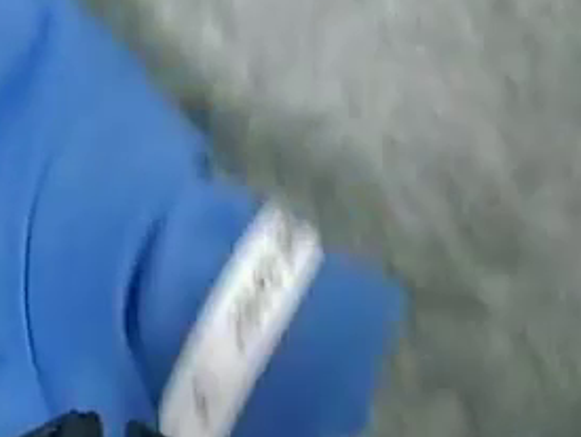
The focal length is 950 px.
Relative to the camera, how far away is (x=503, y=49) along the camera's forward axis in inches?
7.81

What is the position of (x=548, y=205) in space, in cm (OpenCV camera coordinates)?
(5.2, -0.2, 20.4)

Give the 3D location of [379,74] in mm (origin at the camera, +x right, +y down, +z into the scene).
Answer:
(17, -28, 191)

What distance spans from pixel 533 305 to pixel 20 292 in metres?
0.106

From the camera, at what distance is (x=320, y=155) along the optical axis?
0.618ft

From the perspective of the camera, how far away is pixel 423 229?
19.6cm

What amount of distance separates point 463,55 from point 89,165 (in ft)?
0.259

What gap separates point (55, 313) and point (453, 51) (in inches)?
3.66

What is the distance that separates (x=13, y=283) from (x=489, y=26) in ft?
0.345

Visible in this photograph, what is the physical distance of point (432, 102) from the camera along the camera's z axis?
7.67 inches

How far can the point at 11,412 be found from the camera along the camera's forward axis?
16.2 centimetres

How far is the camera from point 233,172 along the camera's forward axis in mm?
183

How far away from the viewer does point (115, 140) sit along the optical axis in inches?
6.41

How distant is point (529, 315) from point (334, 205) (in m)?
0.049

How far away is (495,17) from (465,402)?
7.8cm

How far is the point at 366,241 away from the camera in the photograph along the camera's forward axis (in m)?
0.193

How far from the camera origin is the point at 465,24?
0.642 feet

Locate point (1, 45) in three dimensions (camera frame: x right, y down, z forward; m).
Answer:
(-0.050, -0.030, 0.163)
